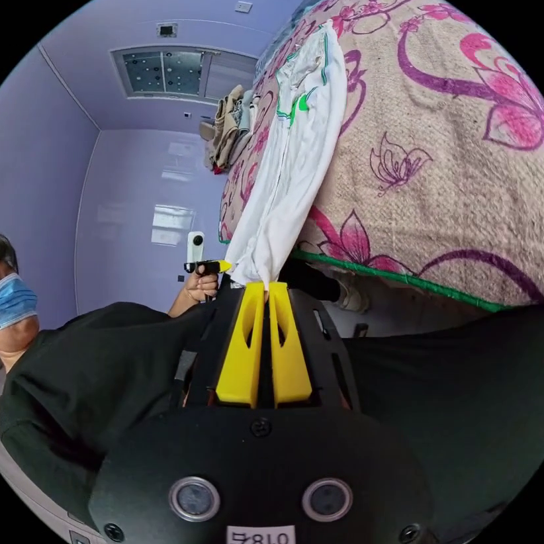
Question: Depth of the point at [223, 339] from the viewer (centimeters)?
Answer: About 7.6 cm.

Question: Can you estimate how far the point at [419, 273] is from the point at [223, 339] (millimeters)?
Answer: About 171 mm.

